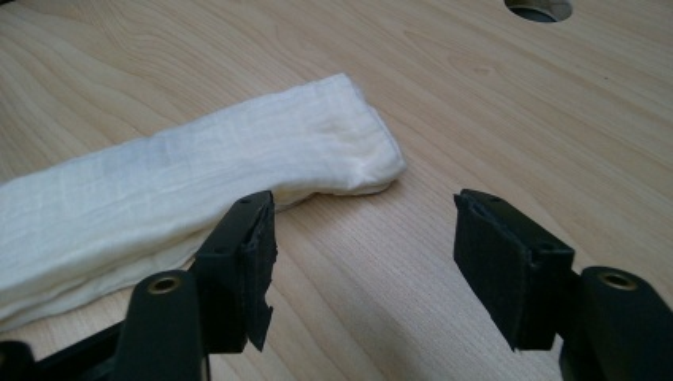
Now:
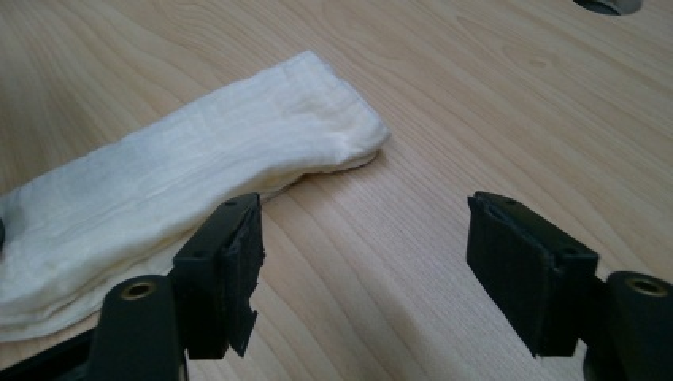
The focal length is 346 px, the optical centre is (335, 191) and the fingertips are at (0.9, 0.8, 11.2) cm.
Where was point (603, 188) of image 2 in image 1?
[547, 184]
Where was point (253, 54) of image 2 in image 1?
[208, 80]
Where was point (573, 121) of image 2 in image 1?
[516, 123]
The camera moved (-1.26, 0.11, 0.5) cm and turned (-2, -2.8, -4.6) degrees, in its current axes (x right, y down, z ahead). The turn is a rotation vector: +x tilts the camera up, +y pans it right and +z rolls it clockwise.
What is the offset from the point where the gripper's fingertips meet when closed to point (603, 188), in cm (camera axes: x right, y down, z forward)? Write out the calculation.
Match in image 1: (547, 184)
Lens distortion: small
Corrected for the turn = (547, 184) rotated by (2, 2.8, 4.6) degrees = (571, 190)
Shift in x = 571 - 603 = -32 px
Pixels from centre = 571 - 335 = 236 px
Depth = (focal length * move right - pixels from centre * move ahead) / shift = (346 * (-1.26) - 236 * 0.5) / (-32) = (-435.96 - 118) / (-32) = -553.96 / (-32) = 17.3 cm
Right of the camera: about 13.6 cm
Down from the camera: about -0.2 cm
Offset = (right, down, depth) - fingertips = (13.6, -0.2, 17.3) - (0.9, 0.8, 11.2) = (12.7, -1.0, 6.1) cm
Is that point where the fingertips would close? no
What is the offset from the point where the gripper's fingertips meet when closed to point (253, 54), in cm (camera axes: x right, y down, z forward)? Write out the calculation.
Match in image 1: (208, 80)
Lens distortion: small
Corrected for the turn = (208, 80) rotated by (2, 2.8, 4.6) degrees = (235, 59)
Shift in x = 235 - 253 = -18 px
Pixels from centre = 235 - 335 = -100 px
Depth = (focal length * move right - pixels from centre * move ahead) / shift = (346 * (-1.26) - (-100) * 0.5) / (-18) = (-435.96 - (-50)) / (-18) = -385.96 / (-18) = 21.4 cm
Right of the camera = (x - centre x) * depth / focal length = (253 - 335) * 21.4 / 346 = -5.1 cm
Down from the camera = (y - centre y) * depth / focal length = (54 - 191) * 21.4 / 346 = -8.5 cm
Offset = (right, down, depth) - fingertips = (-5.1, -8.5, 21.4) - (0.9, 0.8, 11.2) = (-6.0, -9.3, 10.2) cm
Is that point where the fingertips would close? no
